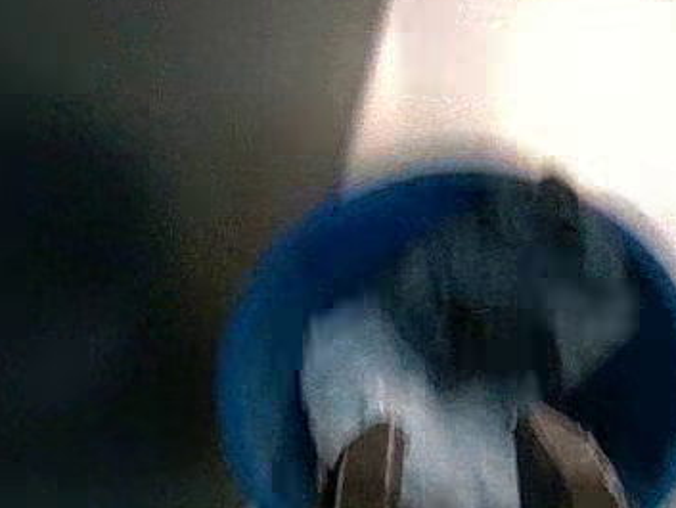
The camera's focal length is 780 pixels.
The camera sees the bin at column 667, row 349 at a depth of 467 millimetres.
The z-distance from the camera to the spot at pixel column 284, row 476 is 465 millimetres.
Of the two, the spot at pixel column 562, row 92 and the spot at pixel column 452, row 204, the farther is the spot at pixel column 562, row 92.
